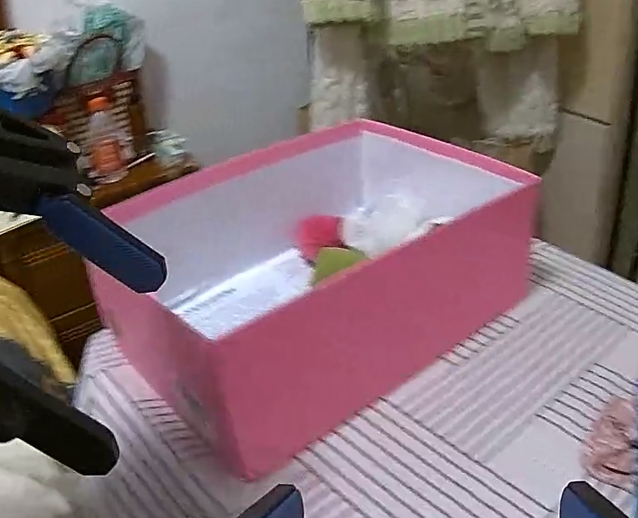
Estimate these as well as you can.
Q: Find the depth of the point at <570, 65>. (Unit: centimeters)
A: roughly 127.0 cm
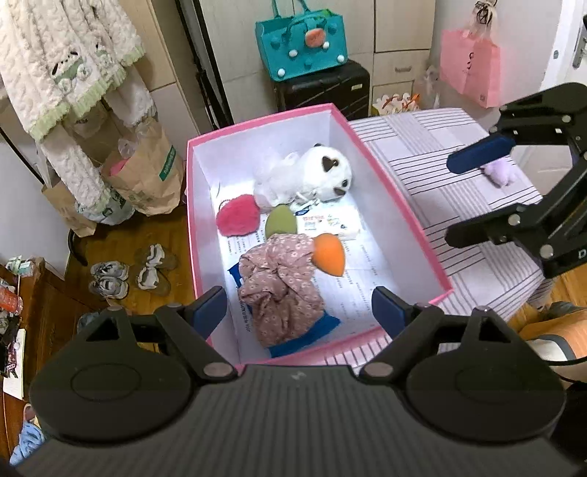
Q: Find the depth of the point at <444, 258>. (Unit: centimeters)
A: roughly 32.3 cm
